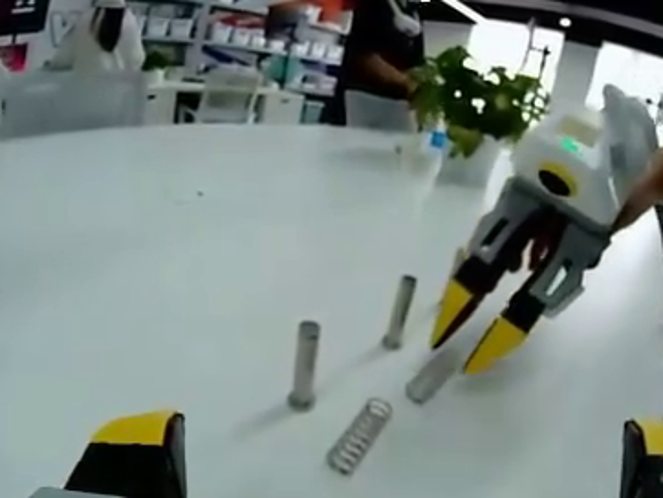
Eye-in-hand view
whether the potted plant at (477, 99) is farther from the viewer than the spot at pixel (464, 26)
Nope

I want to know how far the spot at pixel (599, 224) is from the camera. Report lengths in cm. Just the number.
19.3

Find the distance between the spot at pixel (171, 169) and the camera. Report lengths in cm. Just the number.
62.2

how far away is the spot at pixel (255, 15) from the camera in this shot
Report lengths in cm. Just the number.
431.5

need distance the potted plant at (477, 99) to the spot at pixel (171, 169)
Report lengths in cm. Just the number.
67.8

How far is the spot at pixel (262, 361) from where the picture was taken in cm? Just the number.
25.3

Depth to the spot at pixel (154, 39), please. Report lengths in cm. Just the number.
378.1

